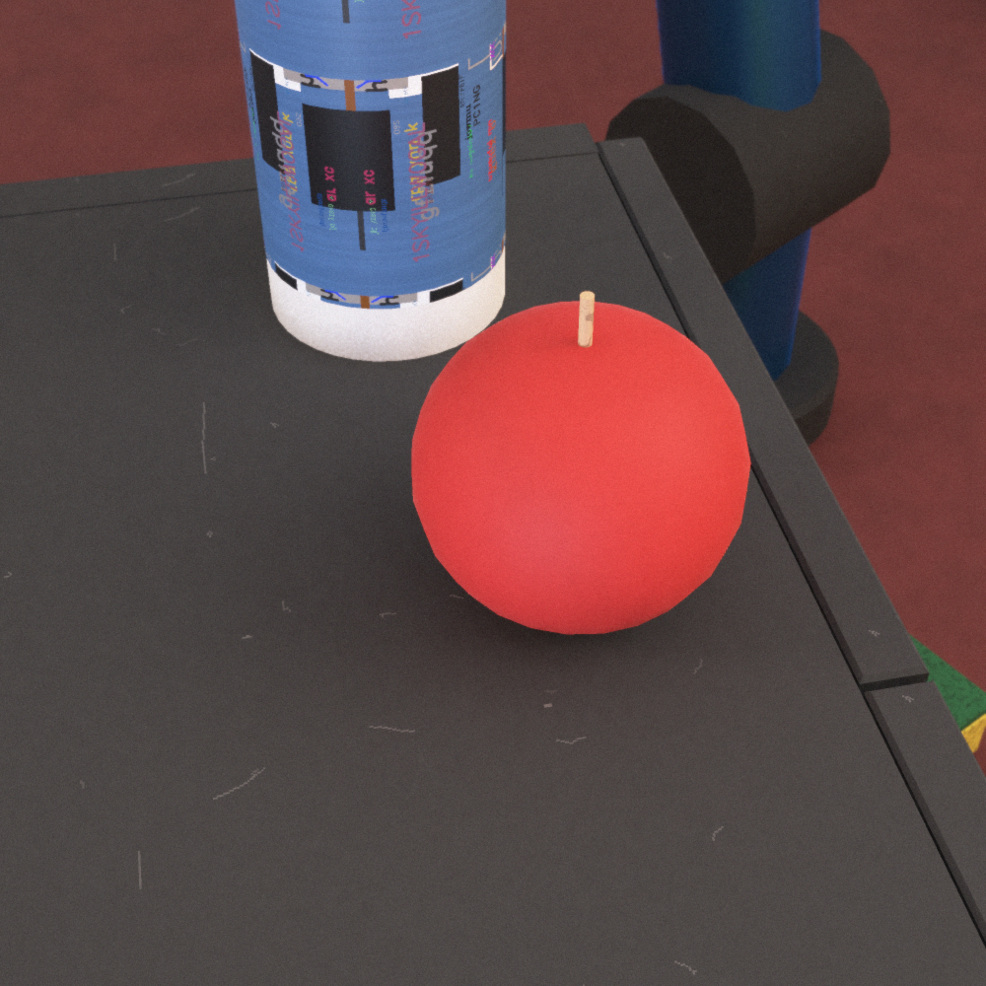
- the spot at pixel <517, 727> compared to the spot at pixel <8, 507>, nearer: The spot at pixel <517, 727>.
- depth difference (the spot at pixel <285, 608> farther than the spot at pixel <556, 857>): 42 millimetres.
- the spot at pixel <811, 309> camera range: 930 millimetres.
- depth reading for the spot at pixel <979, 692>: 666 millimetres.
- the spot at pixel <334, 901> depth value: 254 millimetres.
